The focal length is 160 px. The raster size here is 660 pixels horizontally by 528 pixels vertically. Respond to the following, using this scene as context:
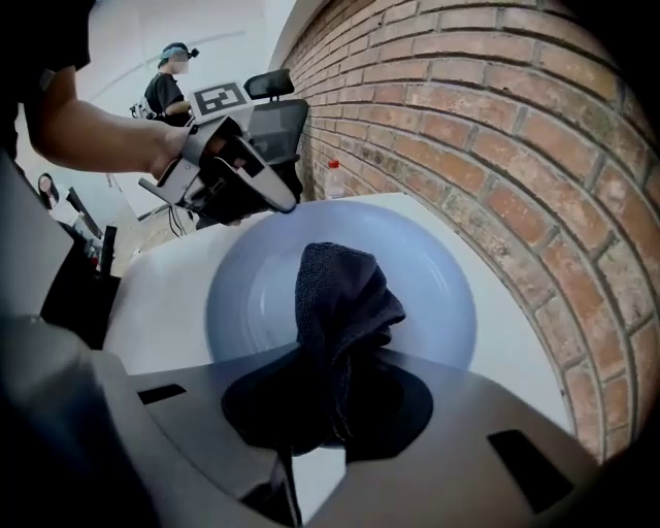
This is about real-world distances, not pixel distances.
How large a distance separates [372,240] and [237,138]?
20.1 centimetres

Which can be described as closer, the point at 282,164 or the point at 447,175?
the point at 447,175

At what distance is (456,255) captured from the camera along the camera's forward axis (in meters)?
0.210

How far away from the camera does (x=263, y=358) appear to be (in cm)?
7.2

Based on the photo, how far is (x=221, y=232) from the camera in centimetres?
21.9

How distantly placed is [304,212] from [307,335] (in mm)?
159

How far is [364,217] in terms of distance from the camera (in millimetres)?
208

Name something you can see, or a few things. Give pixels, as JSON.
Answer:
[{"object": "person", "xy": [170, 89]}, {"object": "office chair", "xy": [271, 85]}, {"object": "cloth", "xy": [339, 293]}, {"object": "plate", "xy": [242, 300]}]

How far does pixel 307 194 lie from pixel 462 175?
3.582 feet

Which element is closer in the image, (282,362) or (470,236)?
(282,362)

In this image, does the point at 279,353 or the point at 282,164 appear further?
the point at 282,164

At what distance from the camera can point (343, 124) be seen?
449mm

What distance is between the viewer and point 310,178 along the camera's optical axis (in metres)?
0.957

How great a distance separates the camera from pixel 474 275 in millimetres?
186

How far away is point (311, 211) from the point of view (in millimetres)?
203

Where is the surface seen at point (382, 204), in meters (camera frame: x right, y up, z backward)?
(0.102, 0.121, -0.286)

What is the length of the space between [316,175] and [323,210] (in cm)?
80.7

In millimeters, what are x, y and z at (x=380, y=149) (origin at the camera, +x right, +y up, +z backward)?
(134, 317, -352)
